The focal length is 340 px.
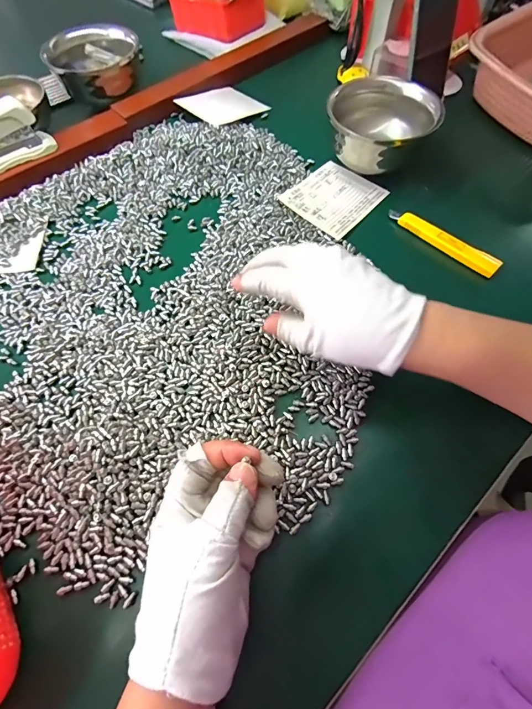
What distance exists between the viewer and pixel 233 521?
18.0cm

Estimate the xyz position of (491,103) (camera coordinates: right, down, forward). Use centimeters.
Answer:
(30.0, -33.5, 45.3)

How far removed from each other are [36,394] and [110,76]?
440mm

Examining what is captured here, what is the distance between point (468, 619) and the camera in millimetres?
207

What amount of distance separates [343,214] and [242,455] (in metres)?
0.308

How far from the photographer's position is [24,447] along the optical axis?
0.273 m

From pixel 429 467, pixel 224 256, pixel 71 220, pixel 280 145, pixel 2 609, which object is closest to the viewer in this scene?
pixel 2 609

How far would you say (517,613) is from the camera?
19.4 cm

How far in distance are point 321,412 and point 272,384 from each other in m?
0.048

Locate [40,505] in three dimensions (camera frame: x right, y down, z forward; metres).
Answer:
(-0.171, 0.114, 0.257)

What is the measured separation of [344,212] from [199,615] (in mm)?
389

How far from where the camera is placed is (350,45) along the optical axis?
1.604 ft

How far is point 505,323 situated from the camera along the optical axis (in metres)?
0.250

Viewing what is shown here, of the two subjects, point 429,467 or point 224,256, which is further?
point 224,256

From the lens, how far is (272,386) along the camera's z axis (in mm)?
297

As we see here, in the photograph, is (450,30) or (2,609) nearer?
(2,609)

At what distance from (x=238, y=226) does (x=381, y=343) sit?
0.757ft

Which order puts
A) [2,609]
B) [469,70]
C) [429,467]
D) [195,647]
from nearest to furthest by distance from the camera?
[195,647] → [2,609] → [429,467] → [469,70]

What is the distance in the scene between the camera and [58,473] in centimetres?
26.4

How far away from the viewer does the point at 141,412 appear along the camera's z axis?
286mm

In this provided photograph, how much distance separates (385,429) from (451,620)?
143 mm

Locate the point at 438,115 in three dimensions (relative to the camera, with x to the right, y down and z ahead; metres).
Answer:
(0.190, -0.264, 0.375)

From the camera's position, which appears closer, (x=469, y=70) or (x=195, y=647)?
(x=195, y=647)
